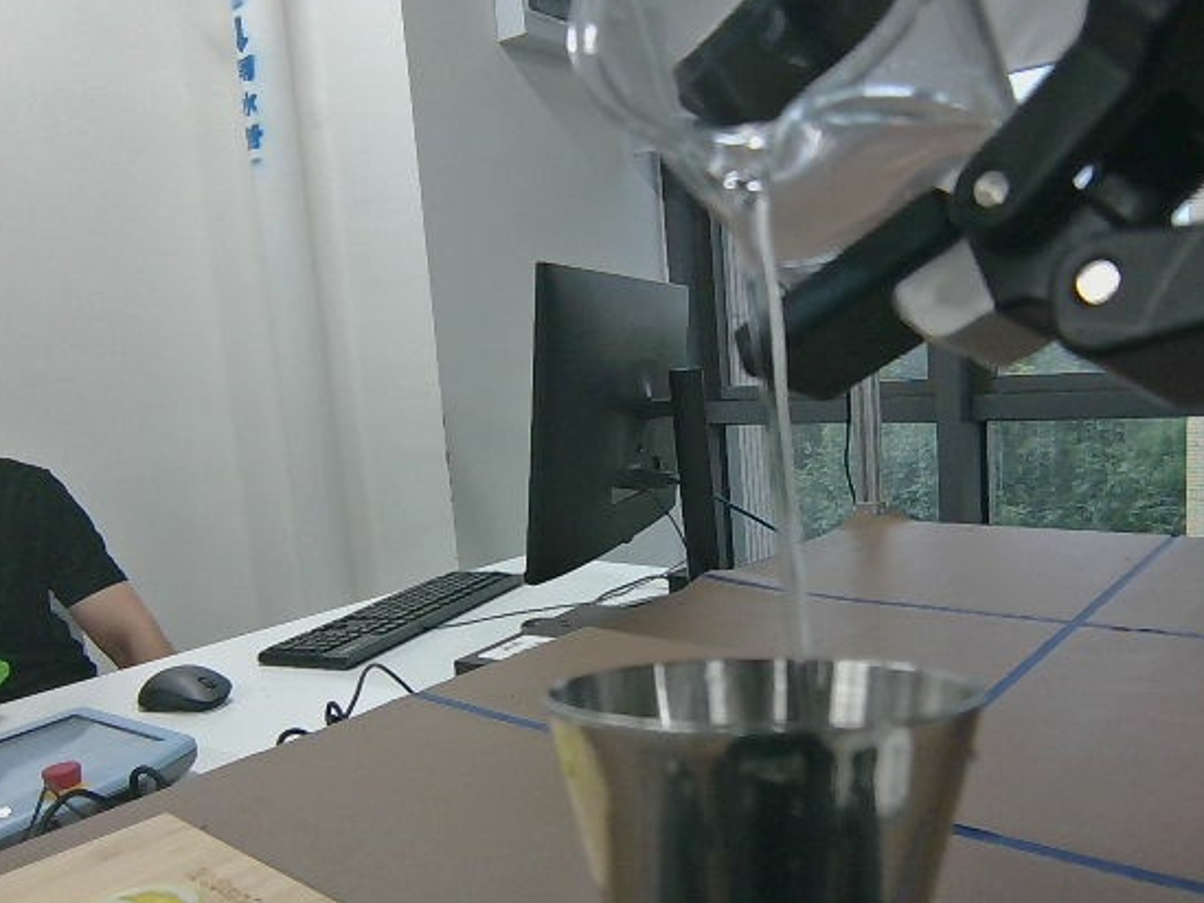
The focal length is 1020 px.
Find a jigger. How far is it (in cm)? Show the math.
Position in the image: (764, 803)
Edge pixels: (584, 843), (944, 843)
Apparent size = 944 - 584 = 360 px
Physical size: about 7.6 cm
Distance = focal length * physical size / apparent size = 1020 * 7.6 / 360 = 21.5 cm
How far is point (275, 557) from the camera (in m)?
2.763
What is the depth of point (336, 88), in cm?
245.6
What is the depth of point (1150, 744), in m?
0.628
